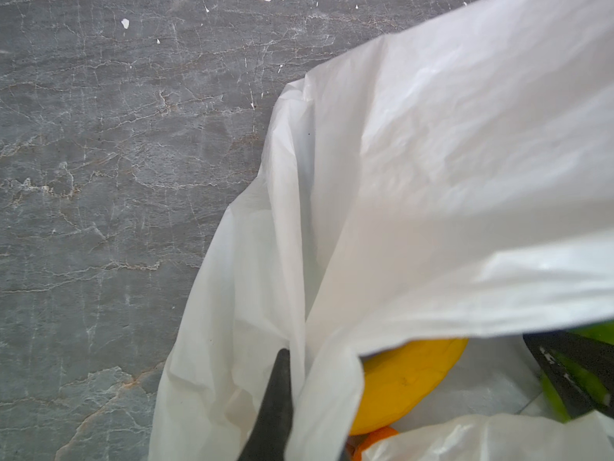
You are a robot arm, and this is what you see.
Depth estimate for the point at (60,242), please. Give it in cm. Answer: 17 centimeters
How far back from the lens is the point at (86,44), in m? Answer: 0.20 meters
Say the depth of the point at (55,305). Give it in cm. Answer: 16 centimeters
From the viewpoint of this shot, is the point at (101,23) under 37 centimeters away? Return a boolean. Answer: True
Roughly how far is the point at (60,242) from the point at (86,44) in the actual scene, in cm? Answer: 16 centimeters
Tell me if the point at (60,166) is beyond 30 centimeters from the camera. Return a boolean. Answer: False
